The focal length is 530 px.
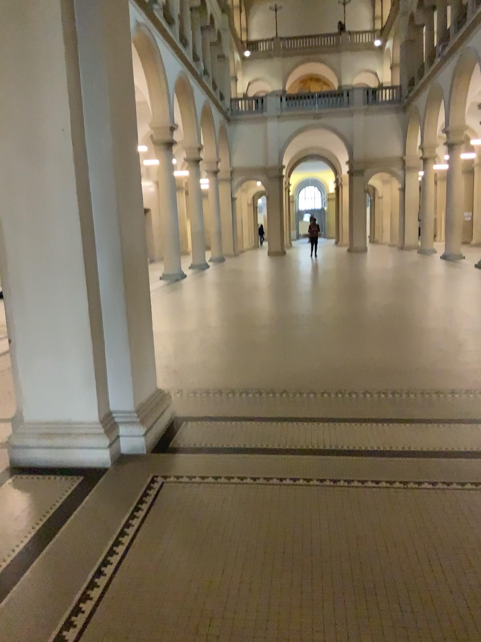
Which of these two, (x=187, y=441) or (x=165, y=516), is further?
(x=187, y=441)

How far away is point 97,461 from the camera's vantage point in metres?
3.47

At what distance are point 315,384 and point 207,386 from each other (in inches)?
38.6

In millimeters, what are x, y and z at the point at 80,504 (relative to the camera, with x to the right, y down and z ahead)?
(-902, 1075, 3012)

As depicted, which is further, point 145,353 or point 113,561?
point 145,353

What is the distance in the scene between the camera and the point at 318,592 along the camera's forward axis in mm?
2203

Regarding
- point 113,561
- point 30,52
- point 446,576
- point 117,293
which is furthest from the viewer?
point 117,293

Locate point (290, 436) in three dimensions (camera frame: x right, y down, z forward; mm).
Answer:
(370, 884, 3846)

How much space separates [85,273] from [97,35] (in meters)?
1.56

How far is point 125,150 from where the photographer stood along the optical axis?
373cm

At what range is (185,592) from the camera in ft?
7.31

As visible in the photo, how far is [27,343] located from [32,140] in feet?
4.27

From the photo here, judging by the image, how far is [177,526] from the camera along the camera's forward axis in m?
2.75

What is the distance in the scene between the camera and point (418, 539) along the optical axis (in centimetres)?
257

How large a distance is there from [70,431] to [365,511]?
1968 mm

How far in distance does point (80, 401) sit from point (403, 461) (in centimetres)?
215

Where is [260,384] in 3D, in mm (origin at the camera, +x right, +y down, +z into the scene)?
(194, 639, 4879)

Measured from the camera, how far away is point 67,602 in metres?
2.21

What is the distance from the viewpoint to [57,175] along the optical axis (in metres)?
3.34

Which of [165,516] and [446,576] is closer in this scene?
[446,576]

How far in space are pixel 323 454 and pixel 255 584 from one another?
1396 millimetres

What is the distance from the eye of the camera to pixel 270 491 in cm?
308

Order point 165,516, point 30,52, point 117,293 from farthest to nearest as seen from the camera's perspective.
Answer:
point 117,293
point 30,52
point 165,516
